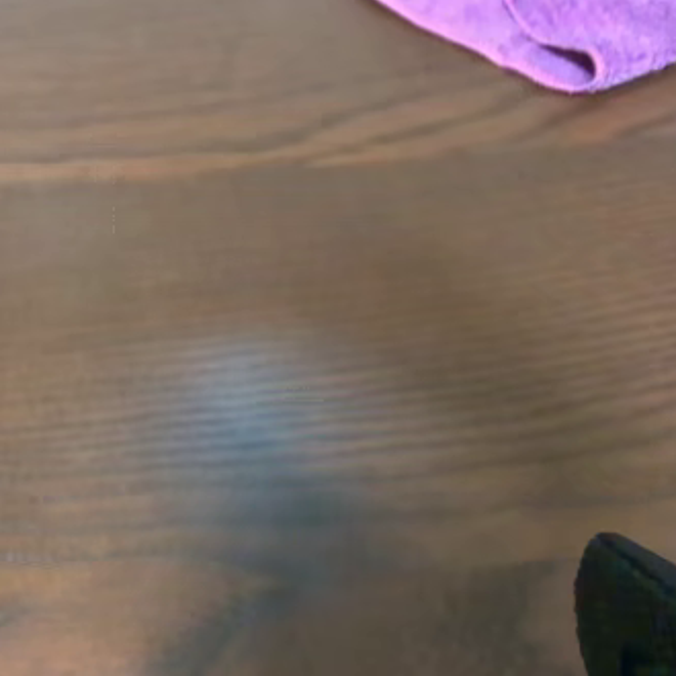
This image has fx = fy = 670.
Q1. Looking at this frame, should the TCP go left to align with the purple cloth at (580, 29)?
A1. nope

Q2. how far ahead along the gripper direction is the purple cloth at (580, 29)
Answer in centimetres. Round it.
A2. Roughly 29 cm ahead of the tips.

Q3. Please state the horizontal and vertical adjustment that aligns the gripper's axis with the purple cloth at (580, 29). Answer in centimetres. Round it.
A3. Go 16 cm to the right and 7 cm up.

